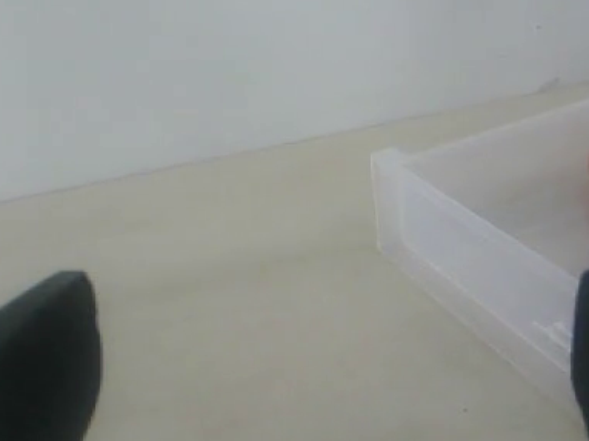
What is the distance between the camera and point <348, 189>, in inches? 24.1
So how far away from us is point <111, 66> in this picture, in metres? 0.642
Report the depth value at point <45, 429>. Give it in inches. 4.2
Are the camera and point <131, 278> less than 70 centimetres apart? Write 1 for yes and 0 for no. 1
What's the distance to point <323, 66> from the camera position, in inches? 26.7
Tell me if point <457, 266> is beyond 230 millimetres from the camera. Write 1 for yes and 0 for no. 1
